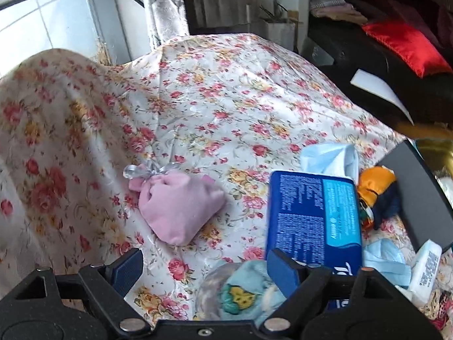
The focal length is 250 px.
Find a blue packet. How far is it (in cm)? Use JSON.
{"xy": [314, 224], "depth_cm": 19.7}
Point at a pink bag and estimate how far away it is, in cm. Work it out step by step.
Position in the image: (177, 202)
Opposite edges: (147, 222), (198, 176)
Span in the image = sqrt((198 - 147)^2 + (222 - 176)^2) = 69 px
True span ≈ 7.3 cm
Depth = focal length * true span / span in the image = 250 * 7.3 / 69 = 26.4 cm
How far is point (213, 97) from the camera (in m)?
0.426
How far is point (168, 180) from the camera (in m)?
0.261
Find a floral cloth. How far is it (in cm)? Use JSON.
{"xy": [34, 187], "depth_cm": 17.5}
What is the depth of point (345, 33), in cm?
78.3
